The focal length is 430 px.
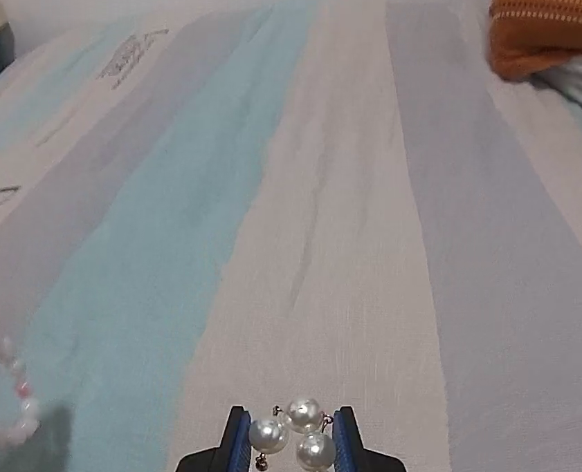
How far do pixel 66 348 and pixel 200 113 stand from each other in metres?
0.39

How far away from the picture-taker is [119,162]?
481 mm

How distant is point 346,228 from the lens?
0.34 meters

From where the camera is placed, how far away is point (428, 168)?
416 mm

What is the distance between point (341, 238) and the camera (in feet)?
1.10

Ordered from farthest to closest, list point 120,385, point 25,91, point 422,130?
point 25,91
point 422,130
point 120,385

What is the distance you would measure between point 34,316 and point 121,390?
120 millimetres

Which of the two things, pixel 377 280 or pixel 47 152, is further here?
pixel 47 152

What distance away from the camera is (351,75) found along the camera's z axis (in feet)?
2.05

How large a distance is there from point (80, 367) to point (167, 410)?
2.99 inches

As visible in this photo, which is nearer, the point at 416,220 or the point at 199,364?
the point at 199,364

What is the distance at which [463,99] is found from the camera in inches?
21.97

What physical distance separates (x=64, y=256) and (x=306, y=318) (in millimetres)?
234

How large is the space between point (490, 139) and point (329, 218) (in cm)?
25.7

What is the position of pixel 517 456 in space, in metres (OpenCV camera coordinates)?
(0.124, 0.113, 0.183)

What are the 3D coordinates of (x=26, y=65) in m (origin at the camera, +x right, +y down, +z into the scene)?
(-0.680, -0.485, 0.906)

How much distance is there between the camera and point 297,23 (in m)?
0.83

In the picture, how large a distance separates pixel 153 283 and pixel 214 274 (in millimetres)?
48

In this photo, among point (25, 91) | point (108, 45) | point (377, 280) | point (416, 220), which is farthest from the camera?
point (108, 45)

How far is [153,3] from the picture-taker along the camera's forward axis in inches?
38.27

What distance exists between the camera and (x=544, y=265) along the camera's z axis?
0.974 feet

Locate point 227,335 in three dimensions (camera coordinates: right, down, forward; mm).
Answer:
(-41, 63, 265)

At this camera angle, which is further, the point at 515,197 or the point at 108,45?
the point at 108,45
